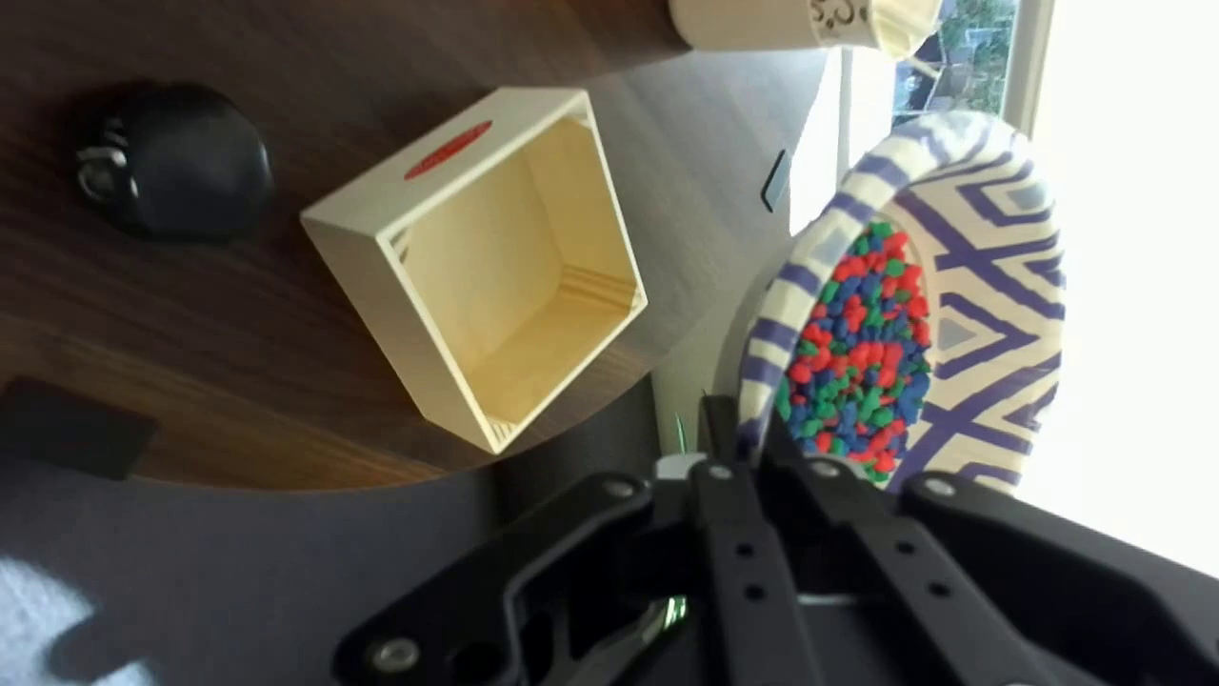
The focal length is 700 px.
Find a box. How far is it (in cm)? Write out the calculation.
Pixel: (367, 305)
Opposite edges: (428, 133), (580, 373)
Apparent size = sqrt((580 - 428)^2 + (373 - 133)^2) = 284 px
Real size: about 14.2 cm
Distance = focal length * real size / apparent size = 700 * 14.2 / 284 = 35.0 cm
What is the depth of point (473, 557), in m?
0.102
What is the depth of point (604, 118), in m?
0.437
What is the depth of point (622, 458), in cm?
110.7
